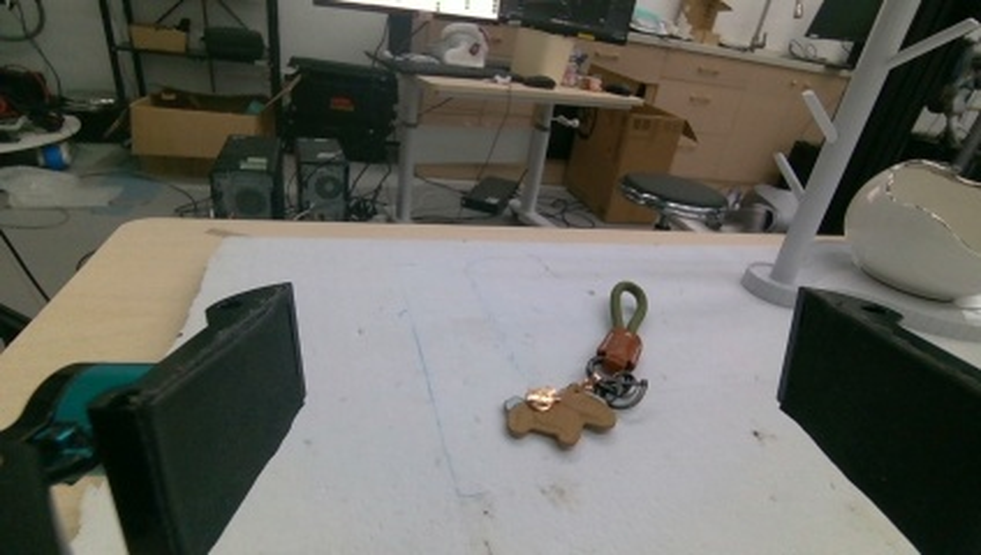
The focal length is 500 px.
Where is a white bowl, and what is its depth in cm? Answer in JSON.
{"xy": [915, 209], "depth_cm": 40.7}
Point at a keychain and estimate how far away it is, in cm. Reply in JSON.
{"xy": [554, 410], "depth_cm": 25.6}
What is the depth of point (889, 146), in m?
2.10
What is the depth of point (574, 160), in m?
2.67
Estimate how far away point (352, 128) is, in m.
2.52
